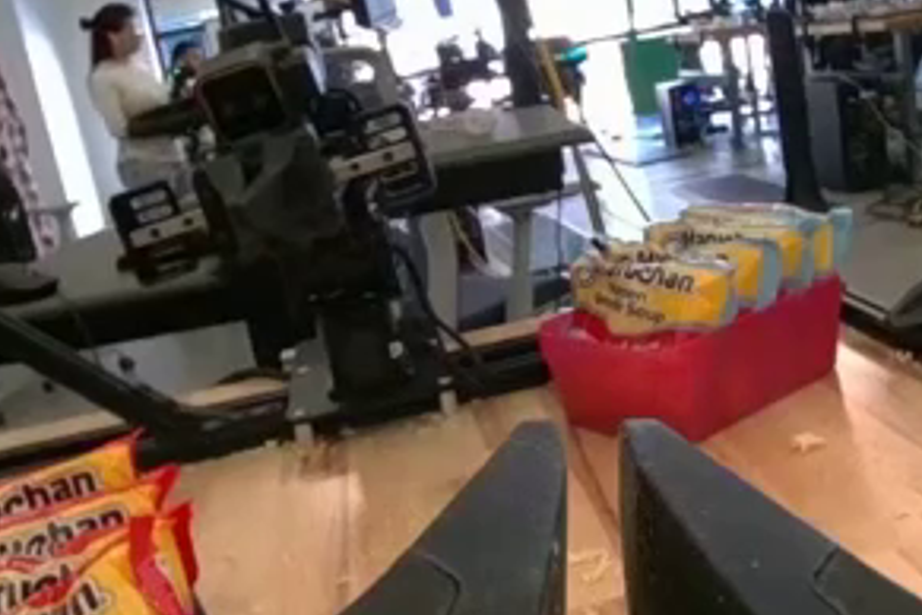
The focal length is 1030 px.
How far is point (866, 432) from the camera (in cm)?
59.6
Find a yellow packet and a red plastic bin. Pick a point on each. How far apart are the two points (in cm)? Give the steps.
Yellow packet: pixel (654, 293), depth ≈ 63.3 cm
Red plastic bin: pixel (695, 385), depth ≈ 61.4 cm
Difference across the image ≈ 5.9 cm
Depth difference = 63.3 - 61.4 = 1.9 cm
Total distance = √(difference across the image² + depth difference²) = √(5.9² + 1.9²) = 6.2 cm
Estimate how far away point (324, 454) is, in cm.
71.3
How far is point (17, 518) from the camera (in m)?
0.398
